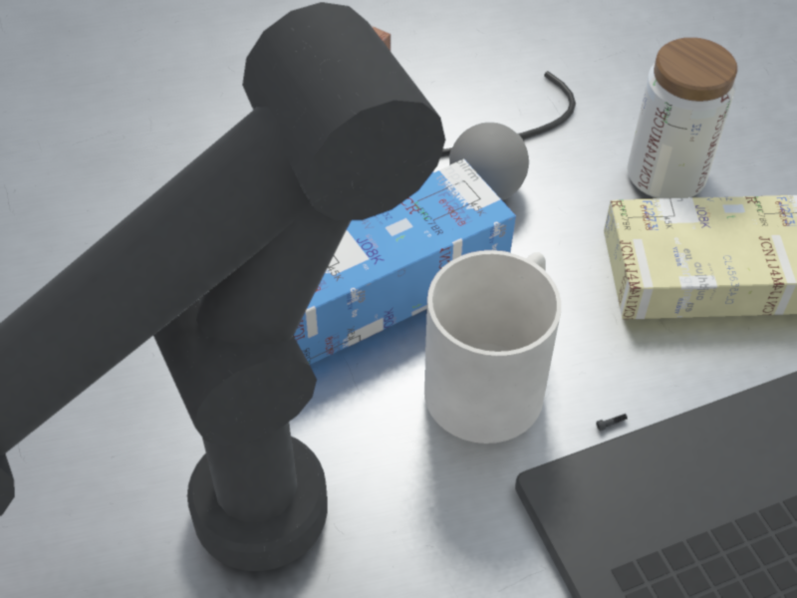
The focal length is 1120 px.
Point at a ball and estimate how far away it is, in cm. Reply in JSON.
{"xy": [493, 156], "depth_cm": 90.0}
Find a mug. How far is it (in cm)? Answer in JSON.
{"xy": [493, 320], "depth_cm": 83.1}
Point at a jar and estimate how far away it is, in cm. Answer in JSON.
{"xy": [681, 118], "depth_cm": 87.6}
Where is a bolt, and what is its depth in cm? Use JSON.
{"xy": [610, 422], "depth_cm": 80.9}
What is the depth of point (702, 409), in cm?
80.9
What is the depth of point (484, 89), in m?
1.041
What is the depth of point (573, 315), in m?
0.877
